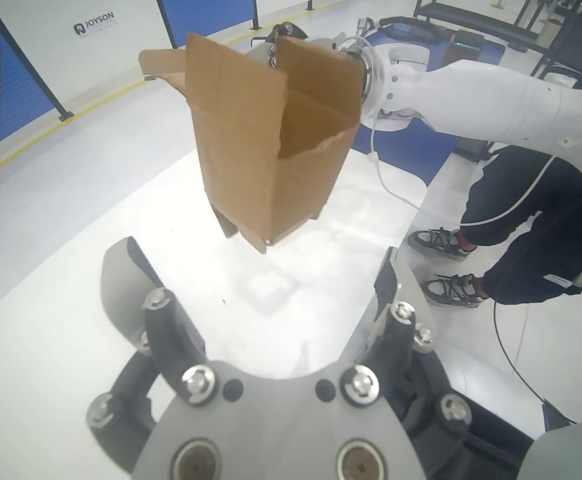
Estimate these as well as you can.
Which of the point at x=155, y=282 and the point at x=444, y=156 is at the greater distance from the camera?
the point at x=444, y=156
What's the camera depth reading for the point at x=178, y=162?
around 59.9 cm
what is distance of the point at x=269, y=13 to the camera
around 313.3 cm
